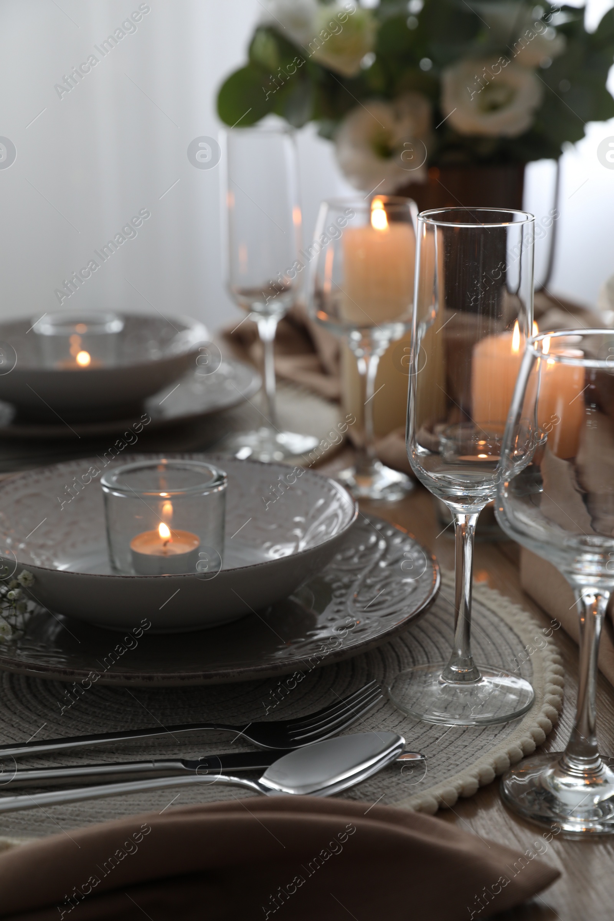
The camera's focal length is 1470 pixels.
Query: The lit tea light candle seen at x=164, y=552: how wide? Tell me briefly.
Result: Around 35 mm, I'd say.
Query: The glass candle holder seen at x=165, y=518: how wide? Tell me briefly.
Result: Around 62 mm, I'd say.
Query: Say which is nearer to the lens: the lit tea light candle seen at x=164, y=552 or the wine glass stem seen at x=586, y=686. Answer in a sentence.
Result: The closer one is the wine glass stem.
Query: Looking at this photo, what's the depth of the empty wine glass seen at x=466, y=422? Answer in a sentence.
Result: That's 671 mm.
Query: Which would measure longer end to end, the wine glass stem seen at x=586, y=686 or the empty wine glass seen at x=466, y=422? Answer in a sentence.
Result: It's the empty wine glass.
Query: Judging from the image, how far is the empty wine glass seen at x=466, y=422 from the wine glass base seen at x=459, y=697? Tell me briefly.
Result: Just about 131 mm.
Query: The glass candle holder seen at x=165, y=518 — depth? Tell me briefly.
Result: 758 mm from the camera.
